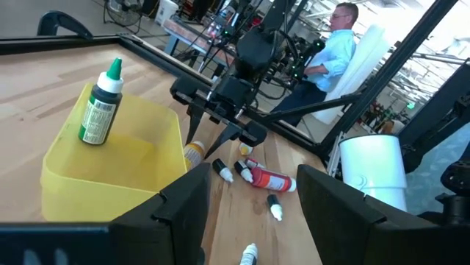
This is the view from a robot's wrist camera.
* **the red bottle @ (268, 179) left/right from fingers:** Right 4.8 centimetres.
* **the red bottle @ (268, 179) up/down from approach axis (gripper frame):** Down 17.3 centimetres.
* **the red bottle @ (268, 179) forward distance from tips along the approach axis:** 28.9 centimetres.
